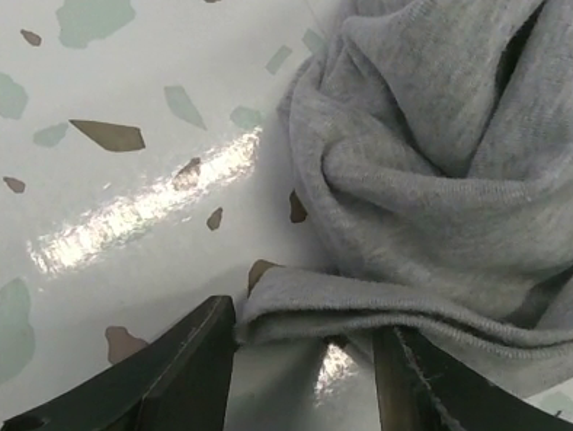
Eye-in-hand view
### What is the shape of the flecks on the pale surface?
The flecks are irregular and angular, like small chips of stone.

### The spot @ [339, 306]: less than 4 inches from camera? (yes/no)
No

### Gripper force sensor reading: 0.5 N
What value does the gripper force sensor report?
0.5 N

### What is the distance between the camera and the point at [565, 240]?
4.9 inches

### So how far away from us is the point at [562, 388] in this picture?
7.4 inches

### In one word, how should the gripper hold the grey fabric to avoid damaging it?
Gently

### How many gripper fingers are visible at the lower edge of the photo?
Two fingers

